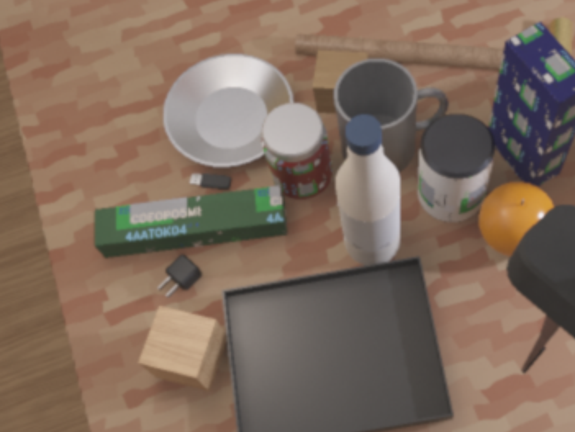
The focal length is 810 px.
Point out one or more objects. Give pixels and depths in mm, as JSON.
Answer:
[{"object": "charger", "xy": [182, 274], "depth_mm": 863}, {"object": "jar", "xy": [297, 151], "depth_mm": 819}, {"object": "can", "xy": [454, 166], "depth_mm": 779}, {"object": "tray", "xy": [335, 355], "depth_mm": 824}]

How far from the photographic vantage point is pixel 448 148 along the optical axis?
788mm

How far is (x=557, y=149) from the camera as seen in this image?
32.00 inches

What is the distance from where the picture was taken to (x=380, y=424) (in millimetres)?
788

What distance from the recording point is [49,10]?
1066 mm

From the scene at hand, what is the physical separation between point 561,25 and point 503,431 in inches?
18.66

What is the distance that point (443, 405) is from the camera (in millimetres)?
788

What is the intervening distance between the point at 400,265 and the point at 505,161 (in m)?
0.175

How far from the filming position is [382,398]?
0.799 m

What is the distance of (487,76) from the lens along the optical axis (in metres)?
0.945

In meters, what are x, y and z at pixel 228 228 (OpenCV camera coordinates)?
(-0.062, 0.013, 0.864)

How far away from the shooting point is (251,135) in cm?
94.7

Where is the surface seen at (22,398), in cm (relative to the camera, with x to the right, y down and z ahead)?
(-57.0, 39.4, 177.2)
